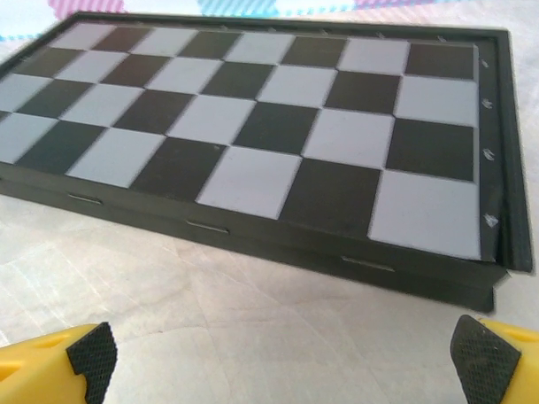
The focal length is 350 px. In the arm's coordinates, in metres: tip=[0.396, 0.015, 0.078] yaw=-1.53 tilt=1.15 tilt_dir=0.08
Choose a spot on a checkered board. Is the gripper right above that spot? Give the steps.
Checkered board: at (265, 137)
Spot straight below the gripper: (298, 396)
Error right in the picture ≈ -0.011 m
Error up in the picture ≈ 0.117 m
Picture right, in the arm's axes = (cos(yaw), sin(yaw)) = (cos(-1.53), sin(-1.53)) = (0.041, -0.999)
Picture up, in the arm's axes = (-sin(yaw), cos(yaw)) = (0.999, 0.041)
Move = error right × picture right + error up × picture up = -0.011 × (0.041, -0.999) + 0.117 × (0.999, 0.041) = (0.116, 0.016) m
New position = tip + move = (0.396, 0.015) + (0.116, 0.016) = (0.512, 0.031) m
Distance to move = √(0.116² + 0.016²) = 0.117 m
Lined up (within 0.02 m)? 0.117 ≥ 0.02, so no
